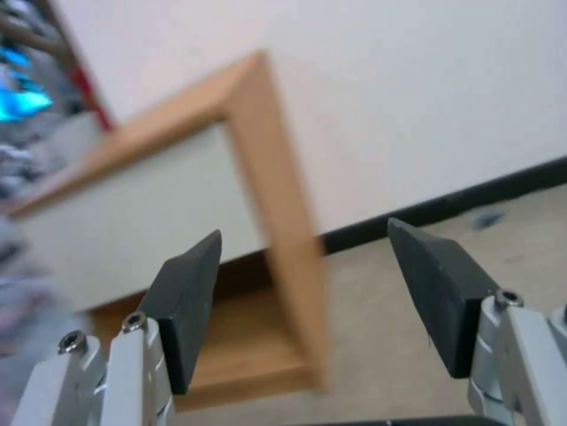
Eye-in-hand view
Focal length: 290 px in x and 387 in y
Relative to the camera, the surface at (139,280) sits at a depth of 51 cm.
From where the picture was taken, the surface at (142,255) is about 48 cm away.
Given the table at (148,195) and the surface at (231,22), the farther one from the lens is the surface at (231,22).
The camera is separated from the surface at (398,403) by 48 cm.
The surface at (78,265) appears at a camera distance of 50 cm.
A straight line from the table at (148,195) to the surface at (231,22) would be 40 cm long.
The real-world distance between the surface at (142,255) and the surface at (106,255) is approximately 6 cm.
